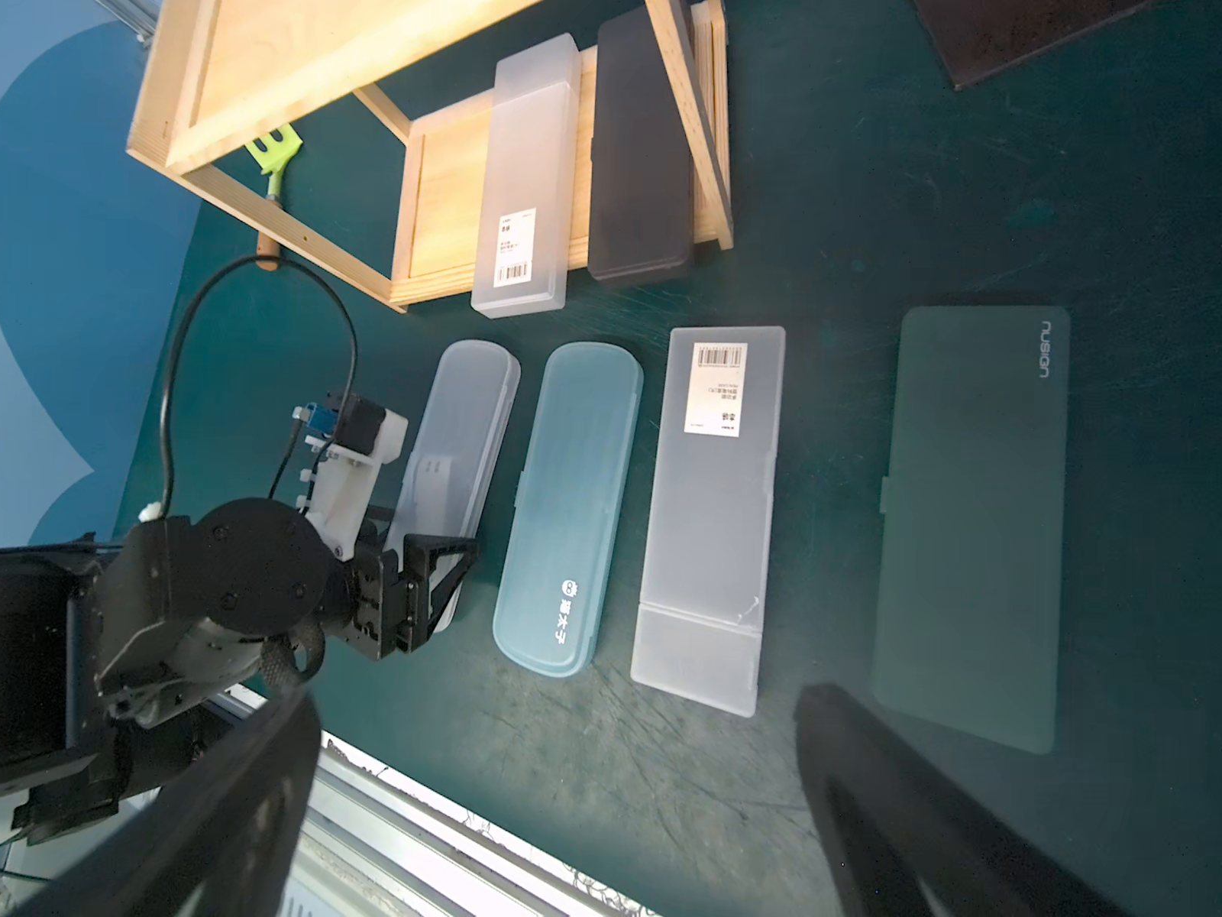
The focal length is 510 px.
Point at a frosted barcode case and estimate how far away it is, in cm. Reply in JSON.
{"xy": [706, 568], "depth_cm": 30.7}
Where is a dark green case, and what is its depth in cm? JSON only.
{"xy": [965, 657], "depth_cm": 24.9}
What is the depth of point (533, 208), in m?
0.391
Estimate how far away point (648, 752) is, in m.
0.321
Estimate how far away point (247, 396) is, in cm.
58.8
